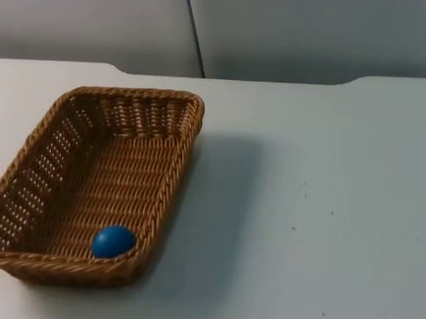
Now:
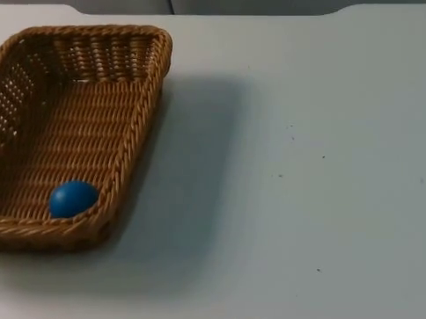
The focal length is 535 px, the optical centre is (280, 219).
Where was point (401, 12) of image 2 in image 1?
[407, 86]
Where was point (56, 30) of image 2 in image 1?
[103, 90]
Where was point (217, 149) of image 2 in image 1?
[239, 202]
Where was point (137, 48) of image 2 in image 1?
[173, 110]
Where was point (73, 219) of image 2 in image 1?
[114, 259]
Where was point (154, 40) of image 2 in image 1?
[188, 104]
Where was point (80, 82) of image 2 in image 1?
[120, 136]
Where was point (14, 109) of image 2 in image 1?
[61, 158]
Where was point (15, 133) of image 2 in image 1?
[61, 179]
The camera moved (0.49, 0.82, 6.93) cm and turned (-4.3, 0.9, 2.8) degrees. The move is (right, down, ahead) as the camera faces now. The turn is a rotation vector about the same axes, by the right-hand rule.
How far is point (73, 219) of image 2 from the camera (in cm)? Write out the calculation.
Same point in image 1: (114, 259)
Lens distortion: small
Without the rotation = (114, 259) rotated by (4.3, -0.9, -2.8) degrees = (106, 227)
Shift in x = 106 - 73 = 33 px
Pixels from centre = 106 - 280 = -174 px
Depth = (focal length · move right - pixels from centre · move ahead) / shift = (535 · 0.49 - (-174) · 6.93) / 33 = (262.15 - (-1205.82)) / 33 = 1467.97 / 33 = 44.5 cm
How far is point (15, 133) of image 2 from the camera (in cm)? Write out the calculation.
Same point in image 1: (61, 179)
Lens distortion: small
Without the rotation = (61, 179) rotated by (4.3, -0.9, -2.8) degrees = (47, 149)
Shift in x = 47 - 15 = 32 px
Pixels from centre = 47 - 280 = -233 px
Depth = (focal length · move right - pixels from centre · move ahead) / shift = (535 · 0.49 - (-233) · 6.93) / 32 = (262.15 - (-1614.69)) / 32 = 1876.84 / 32 = 58.7 cm
